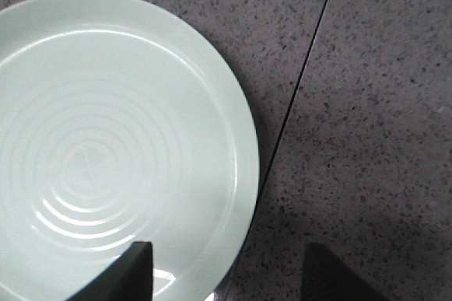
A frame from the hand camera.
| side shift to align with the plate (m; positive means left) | 0.060 |
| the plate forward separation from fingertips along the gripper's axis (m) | 0.106 |
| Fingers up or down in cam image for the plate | up |
